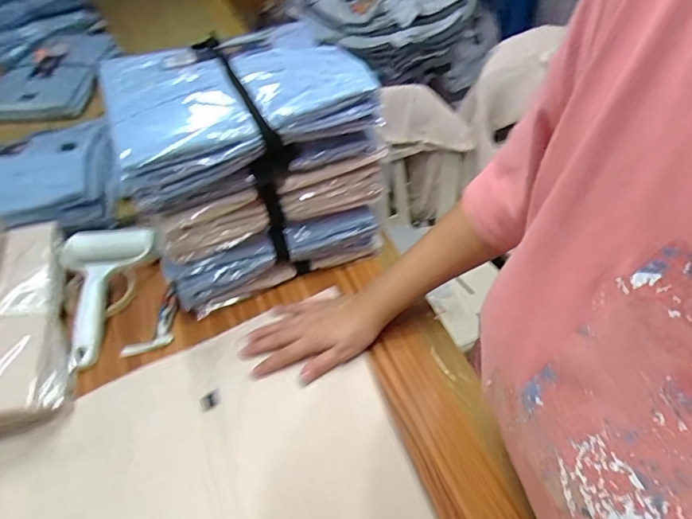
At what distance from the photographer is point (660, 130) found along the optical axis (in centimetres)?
17.8

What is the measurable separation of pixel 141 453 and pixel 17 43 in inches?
39.69

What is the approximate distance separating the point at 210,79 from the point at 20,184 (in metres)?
0.334

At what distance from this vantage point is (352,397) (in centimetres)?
48.3

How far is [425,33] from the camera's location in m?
1.607

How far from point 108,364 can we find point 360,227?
34.1 cm

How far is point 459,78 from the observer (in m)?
2.122

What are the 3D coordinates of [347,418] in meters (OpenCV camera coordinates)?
(0.002, 0.165, 0.470)

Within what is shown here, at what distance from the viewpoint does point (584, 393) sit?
21.6 centimetres

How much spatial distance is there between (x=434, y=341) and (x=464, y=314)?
55.3cm

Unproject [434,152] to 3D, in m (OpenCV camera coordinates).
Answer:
(0.242, -0.292, 1.227)

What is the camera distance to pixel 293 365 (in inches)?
19.70

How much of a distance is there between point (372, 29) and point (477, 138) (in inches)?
27.48

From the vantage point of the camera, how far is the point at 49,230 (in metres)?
0.583

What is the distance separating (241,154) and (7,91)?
29.42 inches

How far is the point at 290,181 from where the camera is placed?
48.2 cm

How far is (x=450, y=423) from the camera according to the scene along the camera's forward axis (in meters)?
0.463

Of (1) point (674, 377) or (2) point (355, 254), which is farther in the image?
(2) point (355, 254)

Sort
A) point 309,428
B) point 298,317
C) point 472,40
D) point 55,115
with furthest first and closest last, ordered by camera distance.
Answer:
point 472,40
point 55,115
point 298,317
point 309,428

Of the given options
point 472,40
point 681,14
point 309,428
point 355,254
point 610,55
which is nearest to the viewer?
point 681,14

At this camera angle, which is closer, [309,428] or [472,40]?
[309,428]

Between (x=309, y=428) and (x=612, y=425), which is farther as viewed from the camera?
(x=309, y=428)

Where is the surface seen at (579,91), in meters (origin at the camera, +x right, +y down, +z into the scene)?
(0.112, -0.081, 0.216)
